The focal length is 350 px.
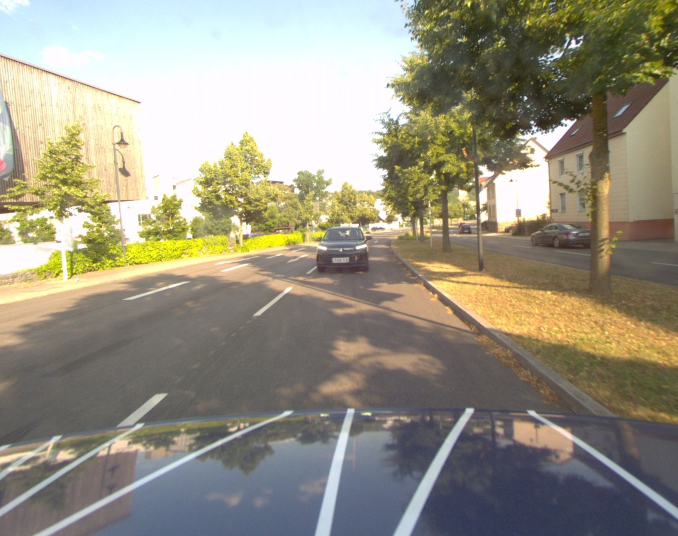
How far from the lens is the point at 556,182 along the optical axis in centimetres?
2845

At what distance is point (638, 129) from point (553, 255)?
1122 centimetres

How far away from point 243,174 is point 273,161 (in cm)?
345

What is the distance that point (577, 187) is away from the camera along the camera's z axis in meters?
5.72

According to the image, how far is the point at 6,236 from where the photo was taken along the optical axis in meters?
43.8

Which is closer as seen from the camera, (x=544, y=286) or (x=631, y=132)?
(x=544, y=286)

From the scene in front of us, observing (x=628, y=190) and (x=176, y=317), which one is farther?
(x=628, y=190)

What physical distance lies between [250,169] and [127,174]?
9822mm

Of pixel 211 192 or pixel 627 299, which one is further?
pixel 211 192

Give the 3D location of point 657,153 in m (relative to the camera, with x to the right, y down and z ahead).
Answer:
(19.26, -6.89, 19.93)

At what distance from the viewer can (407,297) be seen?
8.27 meters

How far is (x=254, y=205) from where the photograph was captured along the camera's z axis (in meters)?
24.5

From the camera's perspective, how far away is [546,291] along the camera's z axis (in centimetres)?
755

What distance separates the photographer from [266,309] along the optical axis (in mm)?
7605

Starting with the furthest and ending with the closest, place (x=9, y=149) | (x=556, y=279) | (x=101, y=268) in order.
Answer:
(x=101, y=268) → (x=9, y=149) → (x=556, y=279)

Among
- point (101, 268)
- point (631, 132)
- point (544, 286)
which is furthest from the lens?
point (631, 132)

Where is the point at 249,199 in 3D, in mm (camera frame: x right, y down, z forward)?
(-6345, -4970, 24869)

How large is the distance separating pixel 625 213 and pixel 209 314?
25035 millimetres

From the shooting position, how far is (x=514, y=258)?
15829 millimetres

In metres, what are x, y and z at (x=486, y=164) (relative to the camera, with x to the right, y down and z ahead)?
(6.87, -4.84, 15.72)

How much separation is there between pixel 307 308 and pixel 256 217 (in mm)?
22644

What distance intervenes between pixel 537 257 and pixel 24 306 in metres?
18.4

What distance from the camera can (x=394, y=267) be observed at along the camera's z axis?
1439 centimetres
